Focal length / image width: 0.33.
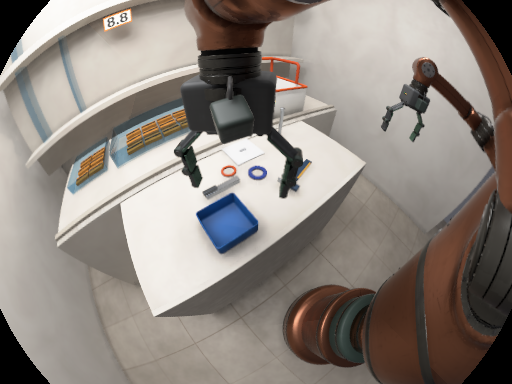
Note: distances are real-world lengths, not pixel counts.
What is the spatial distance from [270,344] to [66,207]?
1.394 m

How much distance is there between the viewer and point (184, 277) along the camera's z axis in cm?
37.9

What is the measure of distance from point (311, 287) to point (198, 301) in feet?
2.774

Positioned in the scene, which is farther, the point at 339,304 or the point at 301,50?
the point at 301,50

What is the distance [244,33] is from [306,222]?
54.6cm

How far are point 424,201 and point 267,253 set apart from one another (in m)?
1.750

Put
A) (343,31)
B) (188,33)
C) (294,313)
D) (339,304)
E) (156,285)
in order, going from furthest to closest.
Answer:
1. (343,31)
2. (188,33)
3. (294,313)
4. (339,304)
5. (156,285)

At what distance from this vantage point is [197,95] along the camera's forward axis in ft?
0.453

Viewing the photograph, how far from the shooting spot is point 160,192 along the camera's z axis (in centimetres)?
55.3

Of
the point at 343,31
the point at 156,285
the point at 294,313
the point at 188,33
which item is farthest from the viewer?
the point at 343,31

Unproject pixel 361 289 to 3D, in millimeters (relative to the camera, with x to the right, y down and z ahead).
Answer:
(463, 428, 557)

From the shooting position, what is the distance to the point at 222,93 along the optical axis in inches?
5.16

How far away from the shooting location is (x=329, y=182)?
600 millimetres

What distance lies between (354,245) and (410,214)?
2.958ft

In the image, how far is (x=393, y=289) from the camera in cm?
22.8

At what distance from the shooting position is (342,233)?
4.048 feet

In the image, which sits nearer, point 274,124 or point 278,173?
point 278,173

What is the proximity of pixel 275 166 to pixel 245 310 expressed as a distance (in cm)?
89.0

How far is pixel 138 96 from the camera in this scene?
0.908 m

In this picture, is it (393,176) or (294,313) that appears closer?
(294,313)

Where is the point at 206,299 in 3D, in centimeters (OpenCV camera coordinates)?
(-16.0, 34.8, 45.7)

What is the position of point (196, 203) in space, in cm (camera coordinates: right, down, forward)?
(-19.4, 3.7, 52.9)

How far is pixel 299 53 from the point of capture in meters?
1.463
